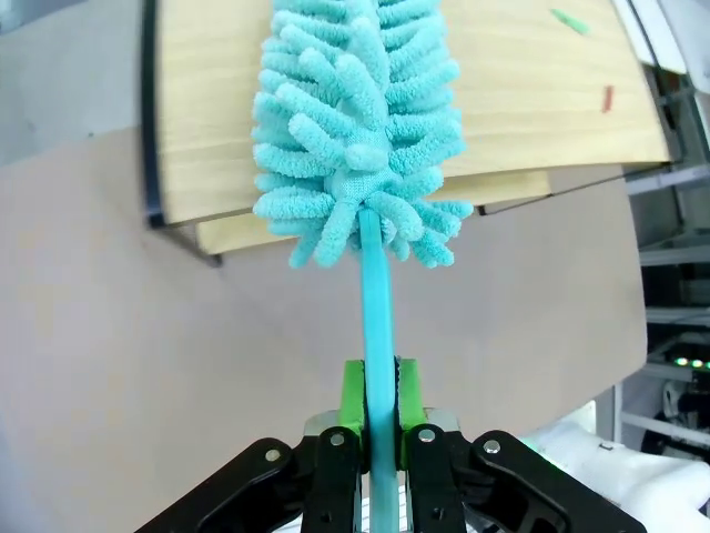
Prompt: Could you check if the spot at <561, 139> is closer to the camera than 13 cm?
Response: no

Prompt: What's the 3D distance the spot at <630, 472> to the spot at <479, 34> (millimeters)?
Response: I get 756 mm.

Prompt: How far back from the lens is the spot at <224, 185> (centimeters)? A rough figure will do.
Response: Somewhere near 18 cm.

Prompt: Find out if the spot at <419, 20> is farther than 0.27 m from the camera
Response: no

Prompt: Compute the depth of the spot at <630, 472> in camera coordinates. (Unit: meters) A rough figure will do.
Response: Estimated at 0.56 m.

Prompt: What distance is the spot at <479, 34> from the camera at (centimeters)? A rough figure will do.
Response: I'd say 22 cm.

